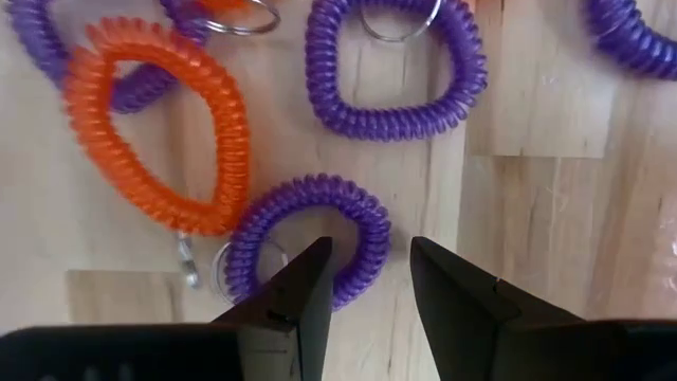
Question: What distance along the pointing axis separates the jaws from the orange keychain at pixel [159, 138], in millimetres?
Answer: About 11 mm

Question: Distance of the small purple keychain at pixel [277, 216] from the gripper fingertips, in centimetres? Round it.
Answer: About 3 cm

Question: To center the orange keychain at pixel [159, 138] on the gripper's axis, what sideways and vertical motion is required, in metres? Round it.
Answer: 0.07 m to the left; 0.03 m up

